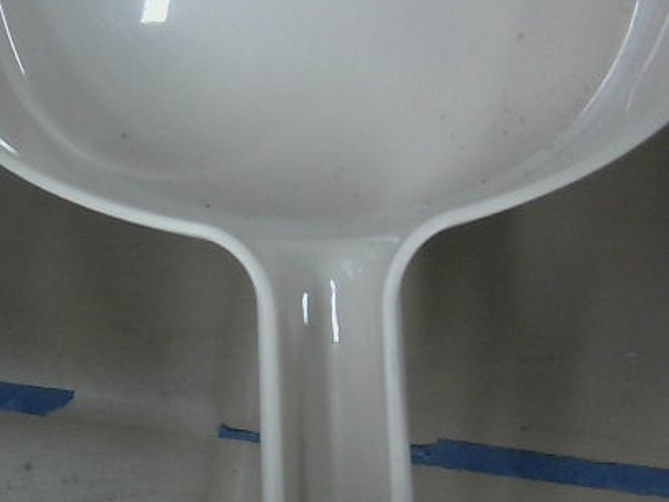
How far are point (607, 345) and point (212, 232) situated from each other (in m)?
0.157

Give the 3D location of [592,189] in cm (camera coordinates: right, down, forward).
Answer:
(8.4, -2.0, 26.1)

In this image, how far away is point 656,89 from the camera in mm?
201

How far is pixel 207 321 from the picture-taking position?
0.254 metres

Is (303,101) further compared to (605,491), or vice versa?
(605,491)

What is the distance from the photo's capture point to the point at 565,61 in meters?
0.225

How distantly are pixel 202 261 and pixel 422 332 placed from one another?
77mm

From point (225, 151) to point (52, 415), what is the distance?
0.356 ft

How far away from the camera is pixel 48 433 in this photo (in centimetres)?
25.1

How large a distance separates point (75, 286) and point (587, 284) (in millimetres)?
170

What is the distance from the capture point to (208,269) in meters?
0.253

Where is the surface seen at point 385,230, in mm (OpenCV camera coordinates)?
(11, -4, 170)

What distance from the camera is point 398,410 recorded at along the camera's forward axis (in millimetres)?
156

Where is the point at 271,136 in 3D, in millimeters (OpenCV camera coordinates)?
(-19, -34, 228)

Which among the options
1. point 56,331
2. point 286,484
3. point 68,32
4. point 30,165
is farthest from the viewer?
point 56,331

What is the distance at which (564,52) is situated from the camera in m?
0.226

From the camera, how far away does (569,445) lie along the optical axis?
0.856 feet

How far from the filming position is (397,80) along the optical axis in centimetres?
23.1

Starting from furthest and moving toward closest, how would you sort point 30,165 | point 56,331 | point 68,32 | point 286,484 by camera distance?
point 56,331
point 68,32
point 30,165
point 286,484

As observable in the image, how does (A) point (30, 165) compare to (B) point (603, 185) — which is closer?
(A) point (30, 165)

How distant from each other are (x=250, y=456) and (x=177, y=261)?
0.231ft

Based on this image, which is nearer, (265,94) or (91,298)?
(265,94)

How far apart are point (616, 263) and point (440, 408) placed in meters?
0.075
